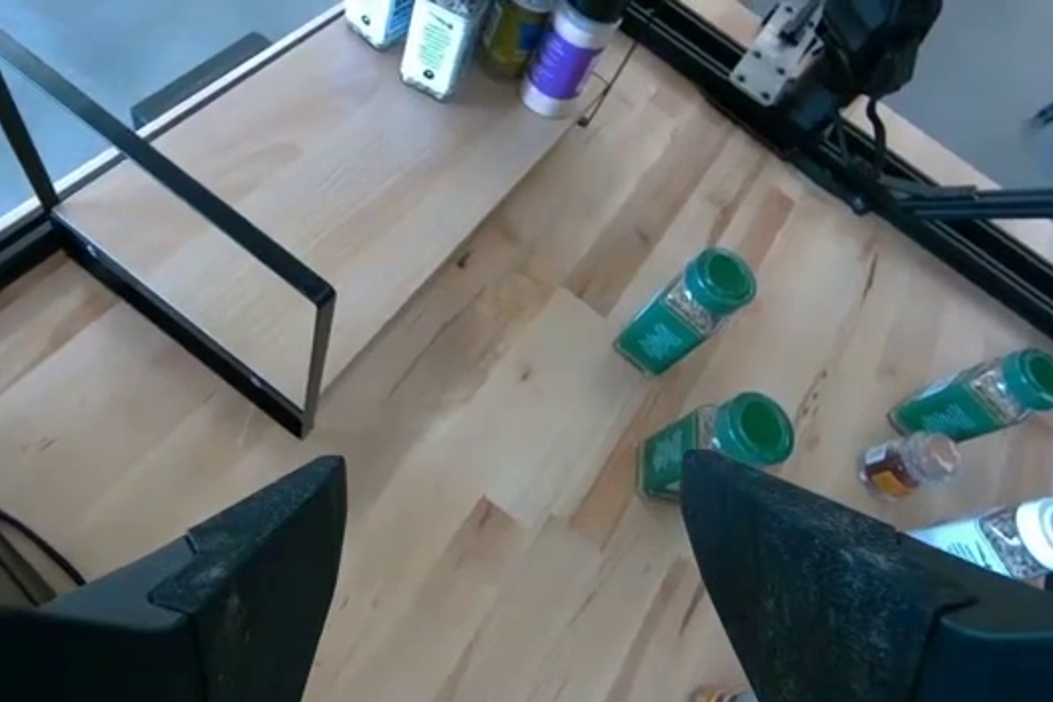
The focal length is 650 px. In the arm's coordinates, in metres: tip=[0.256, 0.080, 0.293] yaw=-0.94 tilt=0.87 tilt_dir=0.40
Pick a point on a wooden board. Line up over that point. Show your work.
Wooden board: pixel (526, 612)
Spot straight below the gripper: (334, 643)
Gap right in the image: about 0.117 m
Gap up in the image: about 0.019 m
Image right, in the arm's axes = (cos(yaw), sin(yaw)) = (cos(-0.94), sin(-0.94)) = (0.590, -0.808)
Image up, in the arm's axes = (-sin(yaw), cos(yaw)) = (0.808, 0.590)
Move = gap right * image right + gap up * image up = 0.117 * (0.590, -0.808) + 0.019 * (0.808, 0.590) = (0.084, -0.083) m
Goal = tip + move = (0.256, 0.080) + (0.084, -0.083) = (0.340, -0.003) m
Distance to move = sqrt(0.084^2 + (-0.083)^2) = 0.118 m
Already lined up (within 0.02 m)? 0.118 >= 0.02, so no
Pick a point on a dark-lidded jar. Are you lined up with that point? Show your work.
Dark-lidded jar: pixel (709, 291)
Spot straight below the gripper: (334, 643)
Gap right in the image: about 0.211 m
Gap up in the image: about 0.200 m
Image right, in the arm's axes = (cos(yaw), sin(yaw)) = (cos(-0.94), sin(-0.94)) = (0.590, -0.808)
Image up, in the arm's axes = (-sin(yaw), cos(yaw)) = (0.808, 0.590)
Move = gap right * image right + gap up * image up = 0.211 * (0.590, -0.808) + 0.200 * (0.808, 0.590) = (0.286, -0.052) m
Goal = tip + move = (0.256, 0.080) + (0.286, -0.052) = (0.542, 0.028) m
Distance to move = sqrt(0.286^2 + (-0.052)^2) = 0.291 m
Lined up (within 0.02 m)? 0.291 >= 0.02, so no
